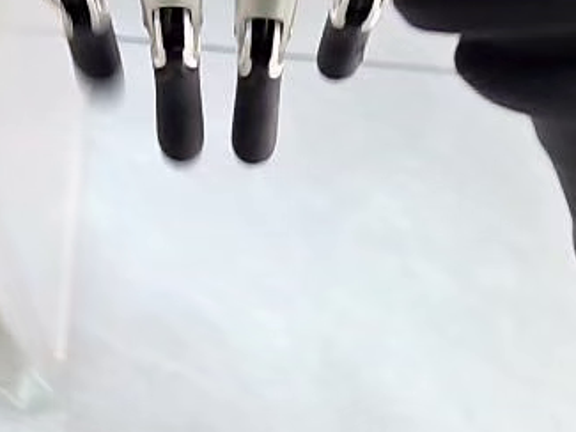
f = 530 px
depth from camera for the spot at (307, 142) Answer: Approximately 76.7 cm
How much more distant than the spot at (165, 337) is the spot at (500, 316)? Answer: Approximately 13.6 cm
depth from camera for the spot at (369, 408) Answer: Approximately 64.5 cm
Is the spot at (160, 323) more than 30 cm from where the picture was taken? (yes/no) Answer: Yes
How far apart, point to point, are the spot at (185, 404) and the spot at (364, 25)? Answer: Approximately 51.2 cm
How far does the camera sit from the spot at (185, 404)? Answer: Approximately 58.8 cm
